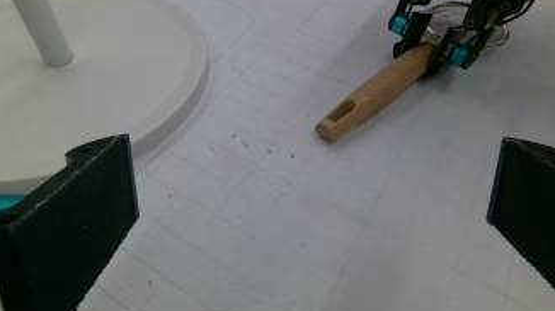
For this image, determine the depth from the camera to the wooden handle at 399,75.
approx. 259 mm
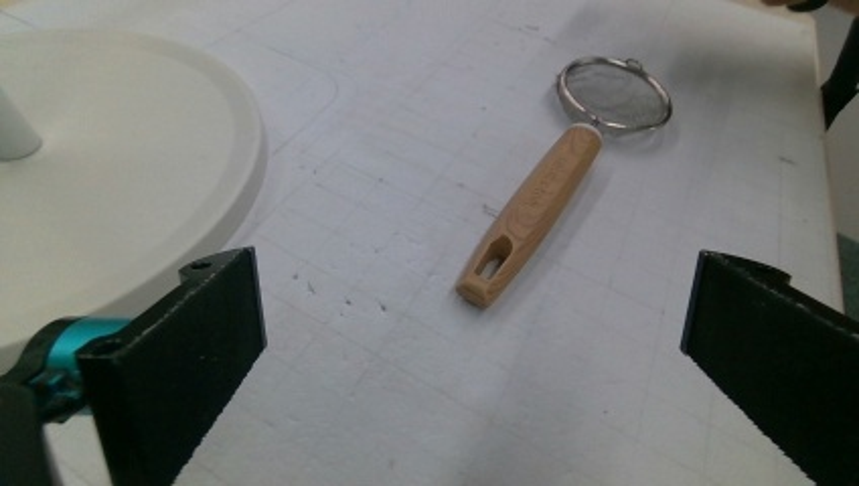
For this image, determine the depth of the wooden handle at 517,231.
approx. 190 mm
